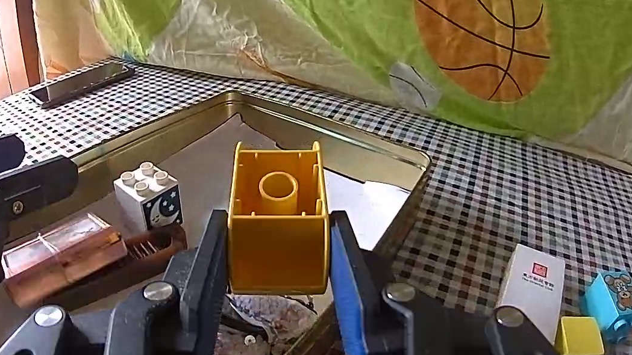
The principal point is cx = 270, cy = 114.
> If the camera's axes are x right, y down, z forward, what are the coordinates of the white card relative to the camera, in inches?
(6.2, 3.6, 6.8)
